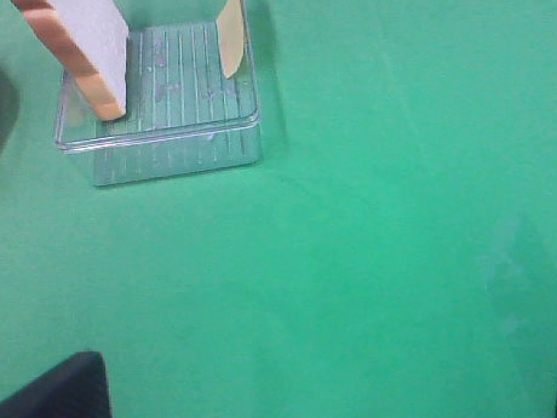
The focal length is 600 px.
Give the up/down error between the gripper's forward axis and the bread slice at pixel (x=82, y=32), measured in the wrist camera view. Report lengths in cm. 5.2 centimeters up
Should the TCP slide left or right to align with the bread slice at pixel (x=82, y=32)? left
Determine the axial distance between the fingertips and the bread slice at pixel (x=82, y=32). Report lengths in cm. roughly 33.9 centimeters
